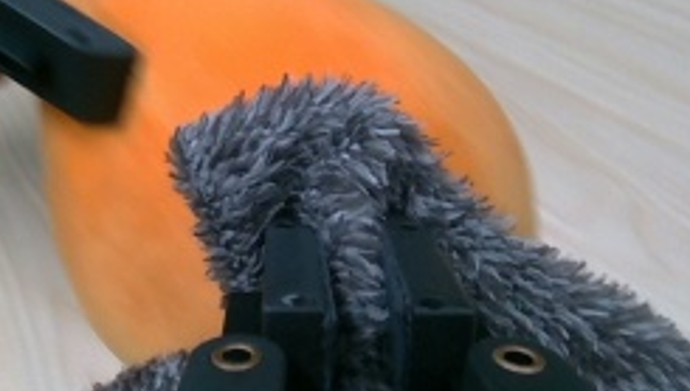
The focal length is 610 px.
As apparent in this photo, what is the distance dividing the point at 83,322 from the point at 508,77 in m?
0.207

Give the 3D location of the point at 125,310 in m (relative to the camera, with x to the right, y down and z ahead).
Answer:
(-0.045, 0.024, 0.121)

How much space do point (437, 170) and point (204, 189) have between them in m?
0.043

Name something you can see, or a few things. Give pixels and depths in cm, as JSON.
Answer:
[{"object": "orange ball", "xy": [249, 32], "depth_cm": 13.0}, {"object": "grey fur", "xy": [319, 142], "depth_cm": 11.1}]

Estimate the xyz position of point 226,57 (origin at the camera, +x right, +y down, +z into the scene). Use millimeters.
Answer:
(-24, -28, 125)

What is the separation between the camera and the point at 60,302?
21.7cm

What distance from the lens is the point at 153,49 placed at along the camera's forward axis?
126 mm

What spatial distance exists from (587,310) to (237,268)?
0.055m

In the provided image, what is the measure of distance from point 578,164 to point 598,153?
0.010 meters

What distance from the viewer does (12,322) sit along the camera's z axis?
0.212m

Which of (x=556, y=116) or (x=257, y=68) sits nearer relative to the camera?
(x=257, y=68)

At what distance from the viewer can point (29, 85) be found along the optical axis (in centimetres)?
12.5

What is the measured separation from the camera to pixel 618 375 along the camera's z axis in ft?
0.299

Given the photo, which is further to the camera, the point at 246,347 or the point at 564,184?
the point at 564,184

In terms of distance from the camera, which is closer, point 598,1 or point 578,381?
point 578,381

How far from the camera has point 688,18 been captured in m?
0.302

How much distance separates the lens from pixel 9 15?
0.122m

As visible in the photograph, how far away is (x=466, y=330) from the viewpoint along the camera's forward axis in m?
0.073
